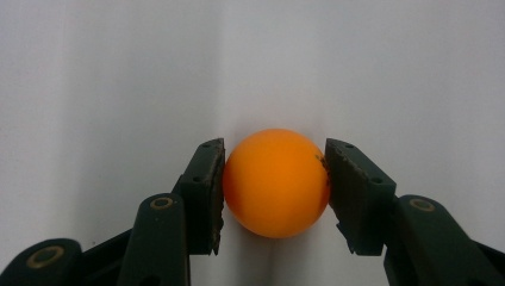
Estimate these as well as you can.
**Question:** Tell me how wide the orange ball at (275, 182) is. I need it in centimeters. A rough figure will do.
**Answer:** about 3 cm

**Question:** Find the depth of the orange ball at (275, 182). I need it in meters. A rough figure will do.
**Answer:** about 0.07 m

